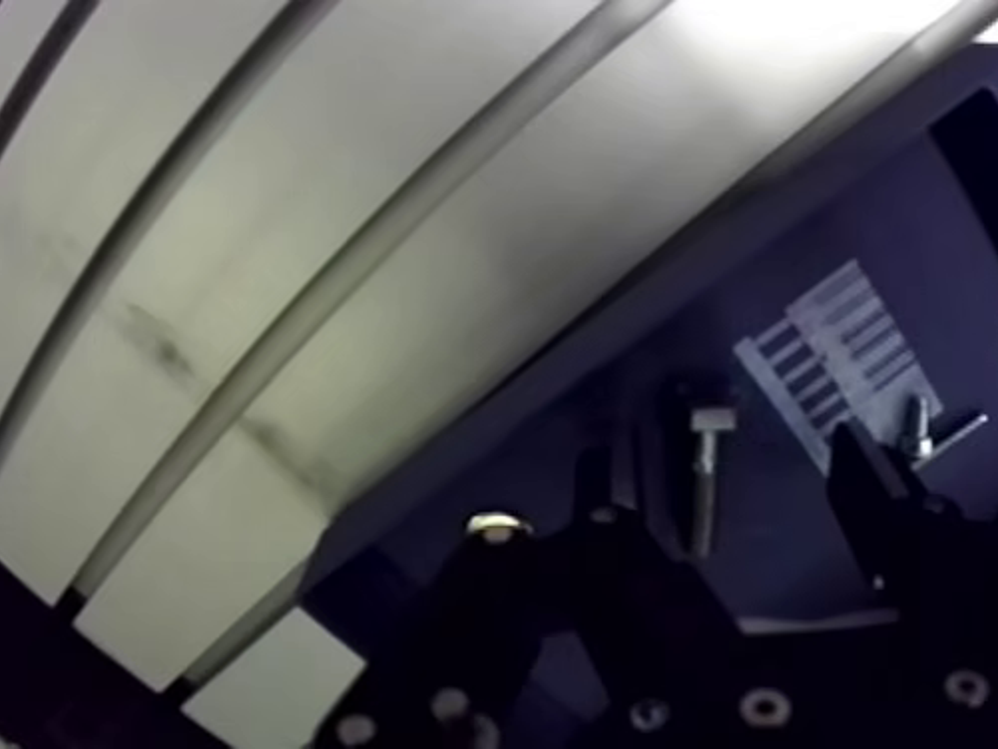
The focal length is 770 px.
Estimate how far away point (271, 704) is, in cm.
22.8
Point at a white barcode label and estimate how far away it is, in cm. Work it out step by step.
Position in the image: (831, 363)
Edge pixels: (780, 414), (899, 333)
Apparent size = sqrt((899 - 780)**2 + (414 - 333)**2) = 144 px
Actual size ~ 3.5 cm
Depth = focal length * actual size / apparent size = 770 * 3.5 / 144 = 18.7 cm
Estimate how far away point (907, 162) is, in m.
0.159
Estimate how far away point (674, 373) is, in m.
0.178
